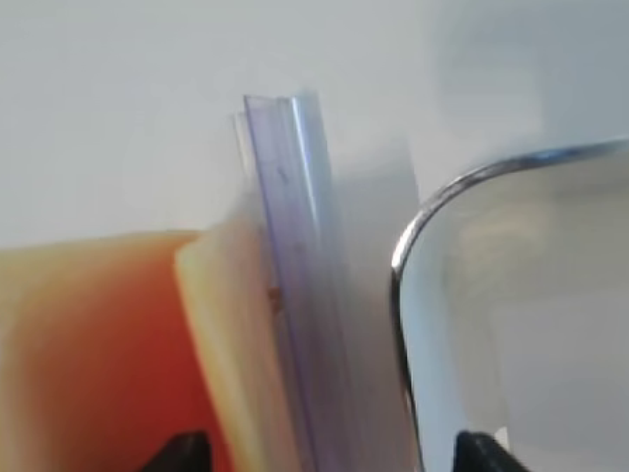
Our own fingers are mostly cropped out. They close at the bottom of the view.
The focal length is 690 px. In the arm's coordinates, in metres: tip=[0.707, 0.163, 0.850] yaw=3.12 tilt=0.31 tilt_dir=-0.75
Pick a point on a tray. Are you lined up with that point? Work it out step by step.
Tray: pixel (417, 360)
Where the gripper would land: (331, 459)
Offset right in the picture: about 0.010 m
Offset up in the picture: about 0.003 m
Picture right, in the arm's axes = (cos(yaw), sin(yaw)) = (cos(3.12), sin(3.12)) = (-1.000, 0.022)
Picture up, in the arm's axes = (-sin(yaw), cos(yaw)) = (-0.022, -1.000)
Move = offset right * picture right + offset up * picture up = 0.010 * (-1.000, 0.022) + 0.003 * (-0.022, -1.000) = (-0.010, -0.003) m
Goal = tip + move = (0.707, 0.163) + (-0.010, -0.003) = (0.697, 0.160) m
Length of the move = sqrt((-0.010)^2 + (-0.003)^2) = 0.010 m
Lined up (within 0.02 m)? 0.010 < 0.02, so yes
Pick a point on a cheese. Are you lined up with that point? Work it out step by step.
Cheese: pixel (87, 458)
Where the gripper would land: (331, 459)
Offset right in the picture: about -0.035 m
Offset up in the picture: about 0.006 m
Picture right, in the arm's axes = (cos(yaw), sin(yaw)) = (cos(3.12), sin(3.12)) = (-1.000, 0.022)
Picture up, in the arm's axes = (-sin(yaw), cos(yaw)) = (-0.022, -1.000)
Move = offset right * picture right + offset up * picture up = -0.035 * (-1.000, 0.022) + 0.006 * (-0.022, -1.000) = (0.035, -0.007) m
Goal = tip + move = (0.707, 0.163) + (0.035, -0.007) = (0.742, 0.156) m
Length of the move = sqrt(0.035^2 + (-0.007)^2) = 0.036 m
Lined up (within 0.02 m)? 0.036 >= 0.02, so no
